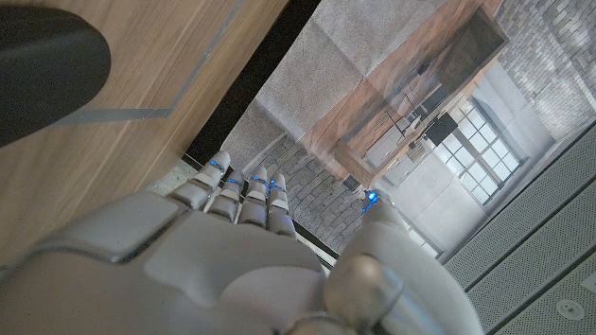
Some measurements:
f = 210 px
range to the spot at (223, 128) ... 60.4 cm
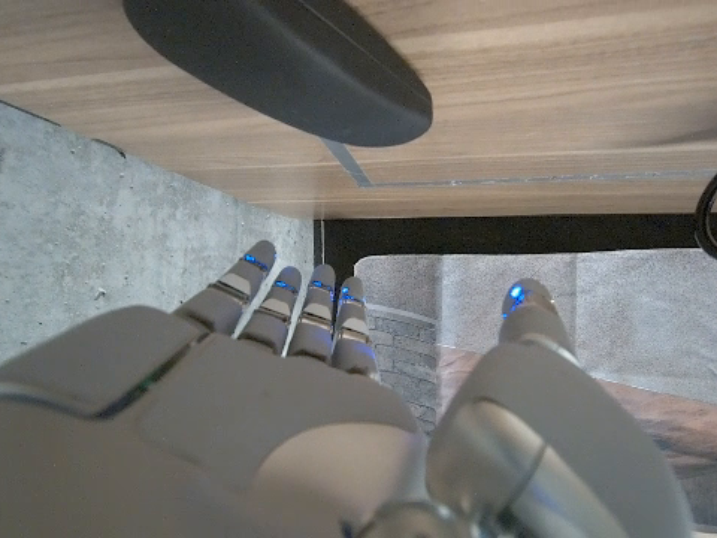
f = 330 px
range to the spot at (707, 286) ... 51.2 cm
